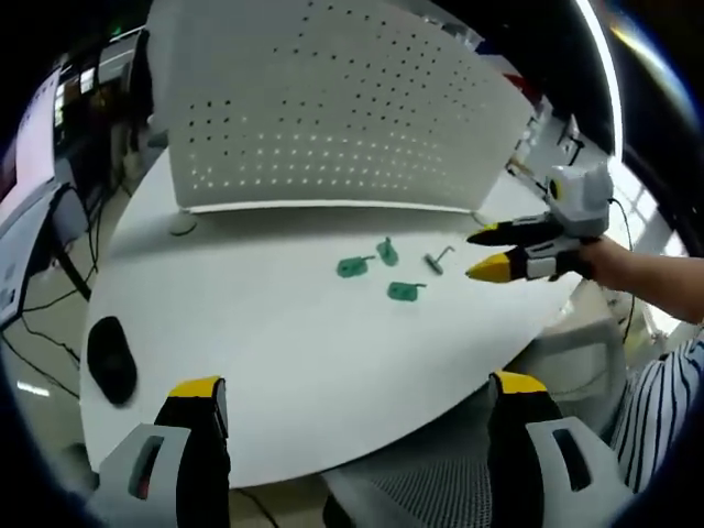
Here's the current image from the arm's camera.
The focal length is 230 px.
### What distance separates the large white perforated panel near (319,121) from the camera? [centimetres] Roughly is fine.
The range from the camera to the large white perforated panel near (319,121) is 29 centimetres.

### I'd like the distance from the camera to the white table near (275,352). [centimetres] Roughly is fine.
The white table near (275,352) sits 22 centimetres from the camera.

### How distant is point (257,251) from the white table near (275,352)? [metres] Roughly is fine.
Between the white table near (275,352) and point (257,251), the distance is 0.15 metres.

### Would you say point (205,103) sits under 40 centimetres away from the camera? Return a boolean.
true

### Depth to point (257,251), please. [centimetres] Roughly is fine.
The distance from the camera to point (257,251) is 30 centimetres.

